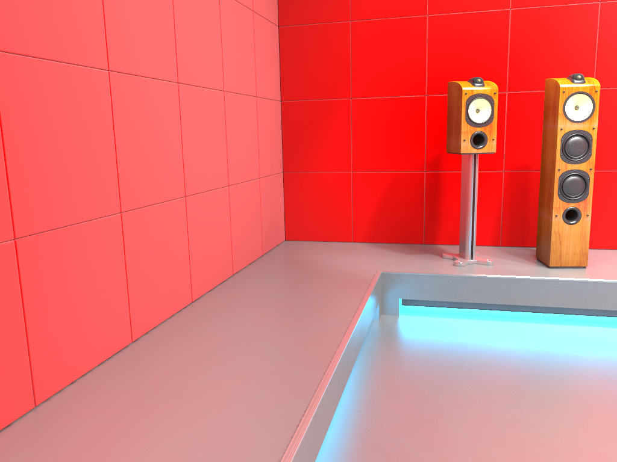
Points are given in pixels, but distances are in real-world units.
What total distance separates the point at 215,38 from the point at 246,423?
1.96m

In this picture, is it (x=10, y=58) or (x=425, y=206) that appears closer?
(x=10, y=58)

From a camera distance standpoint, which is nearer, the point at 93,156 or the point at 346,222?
the point at 93,156

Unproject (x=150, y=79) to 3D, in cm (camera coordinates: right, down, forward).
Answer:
(-63, -60, 211)

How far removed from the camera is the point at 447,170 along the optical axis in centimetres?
356

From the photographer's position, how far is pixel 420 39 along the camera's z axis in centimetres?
345

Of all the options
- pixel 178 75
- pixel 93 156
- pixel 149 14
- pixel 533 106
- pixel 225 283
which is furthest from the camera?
pixel 533 106

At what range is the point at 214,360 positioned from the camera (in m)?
1.86

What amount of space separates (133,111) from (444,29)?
224 cm

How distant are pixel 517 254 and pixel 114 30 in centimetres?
261

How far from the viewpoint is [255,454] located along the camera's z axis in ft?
4.28

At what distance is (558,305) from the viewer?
278cm

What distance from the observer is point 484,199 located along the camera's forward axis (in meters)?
3.53

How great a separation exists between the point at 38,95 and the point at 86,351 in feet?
2.70

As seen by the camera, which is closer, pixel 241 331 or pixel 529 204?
pixel 241 331

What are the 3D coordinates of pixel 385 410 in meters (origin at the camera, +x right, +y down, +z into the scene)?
(0.29, 0.67, 1.98)

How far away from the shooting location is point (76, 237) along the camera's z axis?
171 centimetres

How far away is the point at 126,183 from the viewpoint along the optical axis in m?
1.97

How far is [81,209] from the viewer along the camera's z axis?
173 cm

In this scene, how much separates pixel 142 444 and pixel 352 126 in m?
2.73

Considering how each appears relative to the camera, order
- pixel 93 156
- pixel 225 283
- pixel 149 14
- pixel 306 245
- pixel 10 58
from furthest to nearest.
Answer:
pixel 306 245 > pixel 225 283 > pixel 149 14 > pixel 93 156 > pixel 10 58

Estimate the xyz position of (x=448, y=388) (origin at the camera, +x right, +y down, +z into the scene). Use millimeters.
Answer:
(562, 632, 2144)

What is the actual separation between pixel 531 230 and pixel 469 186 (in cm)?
74
